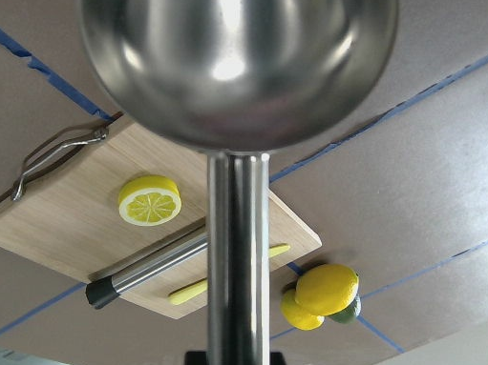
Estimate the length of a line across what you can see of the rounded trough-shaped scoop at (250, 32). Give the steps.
Real size: about 7.2 cm
Opposite edges: (82, 32), (393, 32)
Size in pixels = 393 - 82 = 311 px
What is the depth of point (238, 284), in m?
0.10
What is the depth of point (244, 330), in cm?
10.0
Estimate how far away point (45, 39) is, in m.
0.32
